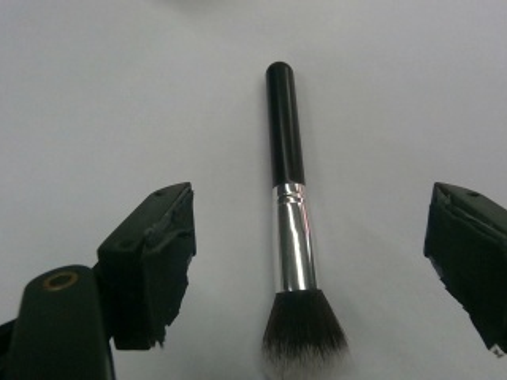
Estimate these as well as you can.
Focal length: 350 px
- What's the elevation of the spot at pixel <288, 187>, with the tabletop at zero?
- Its height is 1.6 centimeters.
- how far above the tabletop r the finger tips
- The tips are 6.6 centimeters up.
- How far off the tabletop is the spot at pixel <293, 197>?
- Its height is 1.6 centimeters.
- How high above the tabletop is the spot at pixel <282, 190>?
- Its height is 1.6 centimeters.
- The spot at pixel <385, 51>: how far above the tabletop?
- Its height is 0.0 centimeters.
